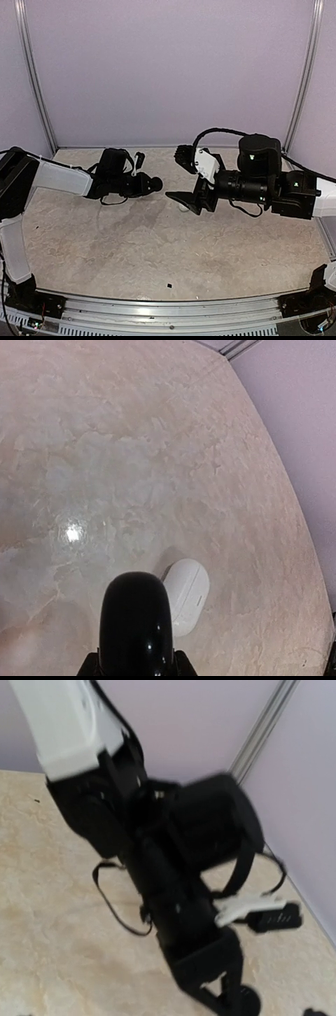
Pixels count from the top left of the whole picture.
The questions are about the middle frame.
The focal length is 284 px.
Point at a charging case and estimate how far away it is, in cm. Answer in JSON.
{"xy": [187, 596], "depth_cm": 20.0}
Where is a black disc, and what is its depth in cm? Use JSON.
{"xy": [136, 638], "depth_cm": 6.8}
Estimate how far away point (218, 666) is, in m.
0.23
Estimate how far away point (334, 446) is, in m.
0.52
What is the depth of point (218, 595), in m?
0.26
